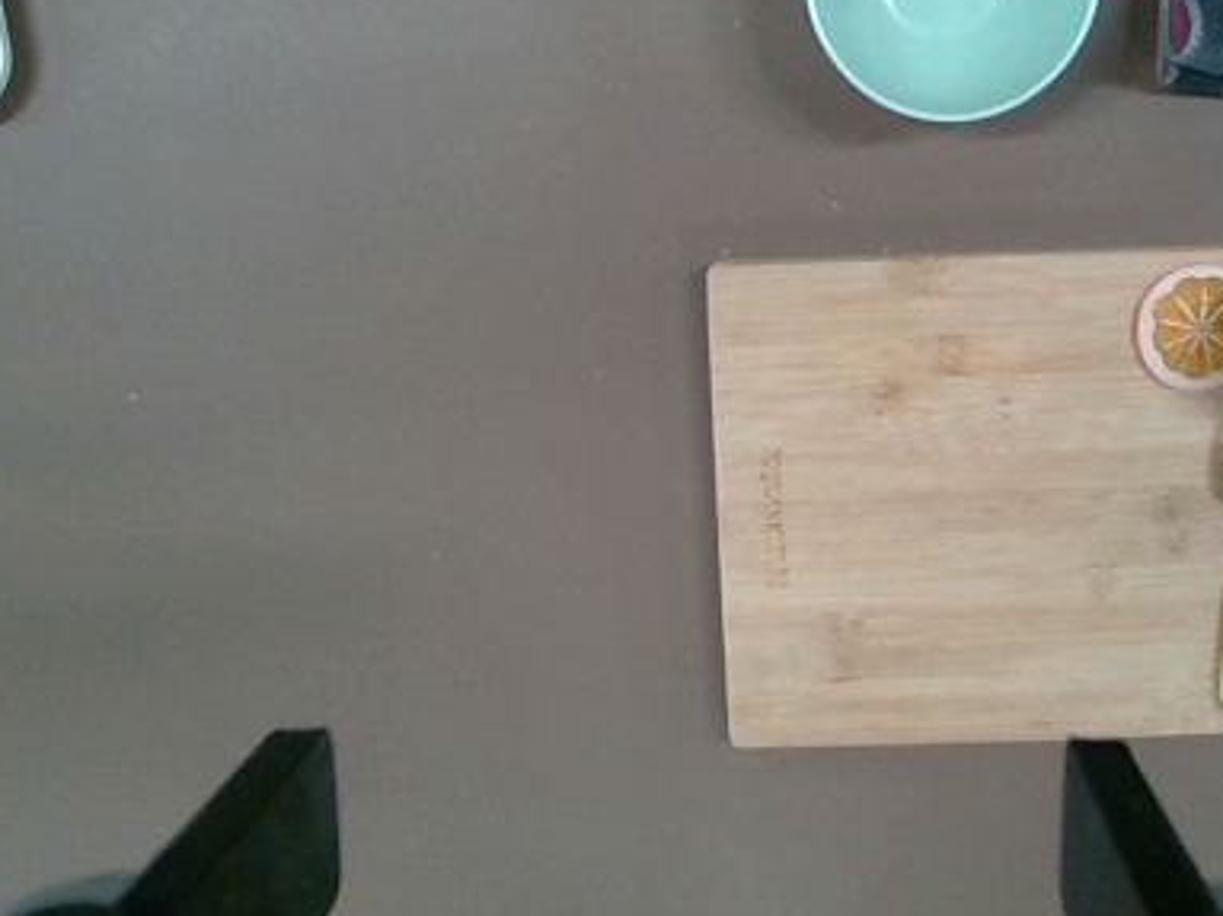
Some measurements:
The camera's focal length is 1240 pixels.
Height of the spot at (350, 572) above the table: 0.0 inches
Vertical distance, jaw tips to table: 16.5 inches
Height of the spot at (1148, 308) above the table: 0.7 inches
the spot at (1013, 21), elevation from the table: 0.9 inches
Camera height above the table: 22.4 inches
